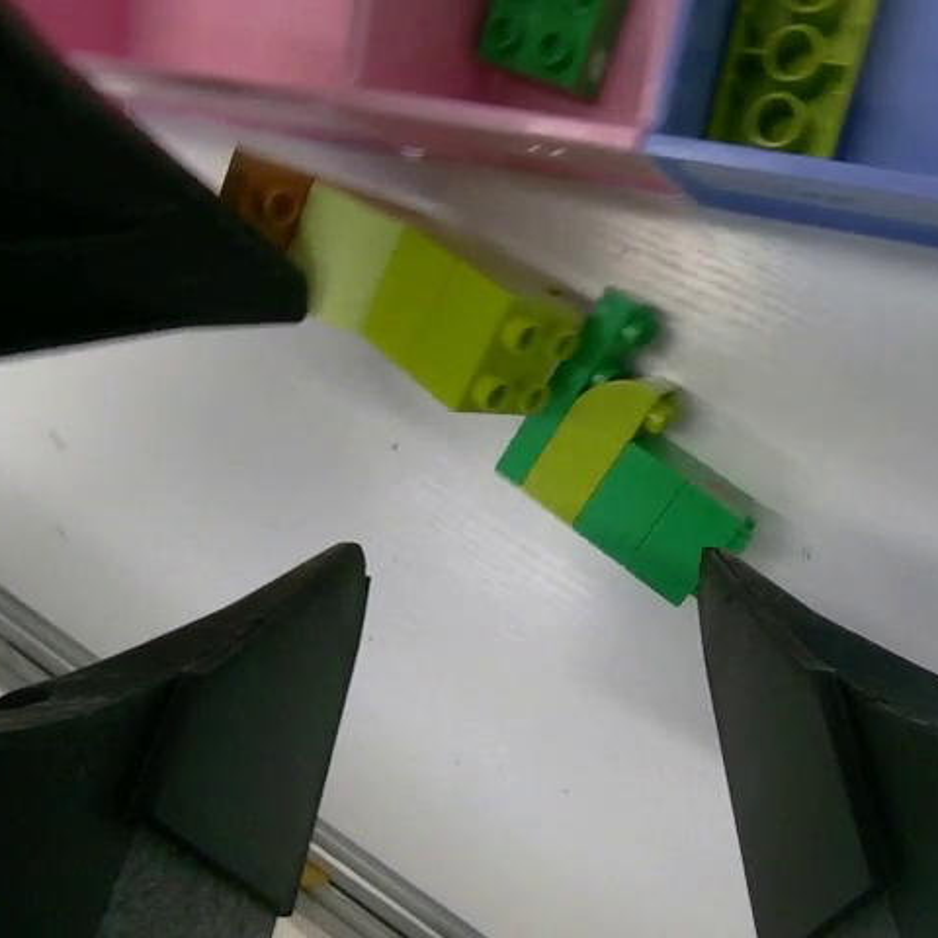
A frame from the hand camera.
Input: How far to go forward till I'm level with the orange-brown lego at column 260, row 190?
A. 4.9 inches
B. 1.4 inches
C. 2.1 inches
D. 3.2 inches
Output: D.
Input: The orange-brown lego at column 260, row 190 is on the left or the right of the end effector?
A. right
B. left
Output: B.
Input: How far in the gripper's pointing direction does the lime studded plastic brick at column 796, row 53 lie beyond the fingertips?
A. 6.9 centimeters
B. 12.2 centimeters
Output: B.
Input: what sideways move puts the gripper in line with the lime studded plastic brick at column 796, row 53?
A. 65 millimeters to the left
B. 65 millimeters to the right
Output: B.
